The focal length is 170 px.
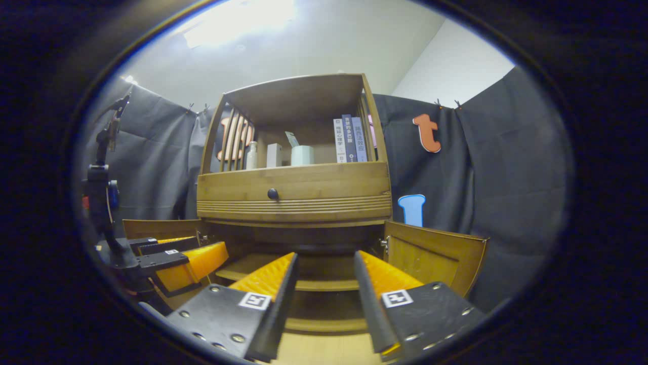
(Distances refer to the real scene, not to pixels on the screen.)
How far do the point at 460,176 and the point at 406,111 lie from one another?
1.754ft

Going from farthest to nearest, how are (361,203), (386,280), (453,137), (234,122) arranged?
(453,137)
(234,122)
(361,203)
(386,280)

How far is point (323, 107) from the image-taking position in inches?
25.54

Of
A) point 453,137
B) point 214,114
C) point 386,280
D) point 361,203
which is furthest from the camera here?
point 453,137

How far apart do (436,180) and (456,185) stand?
138 mm

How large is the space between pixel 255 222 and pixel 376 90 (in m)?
2.83

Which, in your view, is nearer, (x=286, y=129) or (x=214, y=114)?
(x=214, y=114)

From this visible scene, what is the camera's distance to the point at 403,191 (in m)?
0.72

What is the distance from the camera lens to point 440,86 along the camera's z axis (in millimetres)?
913

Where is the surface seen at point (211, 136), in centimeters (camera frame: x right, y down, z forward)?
(-37.8, -19.0, 42.3)

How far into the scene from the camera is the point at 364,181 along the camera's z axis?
34.4 centimetres

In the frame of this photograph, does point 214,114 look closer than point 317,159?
Yes

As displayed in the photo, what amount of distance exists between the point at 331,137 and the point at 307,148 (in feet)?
0.86

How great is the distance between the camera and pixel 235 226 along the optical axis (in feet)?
1.71

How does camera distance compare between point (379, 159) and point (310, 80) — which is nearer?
point (379, 159)

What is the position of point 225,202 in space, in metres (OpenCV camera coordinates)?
(-0.244, 0.045, 0.344)

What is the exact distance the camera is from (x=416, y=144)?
750 millimetres

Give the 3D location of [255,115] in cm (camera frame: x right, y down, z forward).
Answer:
(-32.8, -38.3, 65.6)

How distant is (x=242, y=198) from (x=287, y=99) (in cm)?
50.5

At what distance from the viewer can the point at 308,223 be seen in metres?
0.34

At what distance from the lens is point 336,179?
0.35 metres

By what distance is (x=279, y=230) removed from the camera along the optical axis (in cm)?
64.4

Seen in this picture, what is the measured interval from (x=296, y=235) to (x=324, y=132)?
0.54m
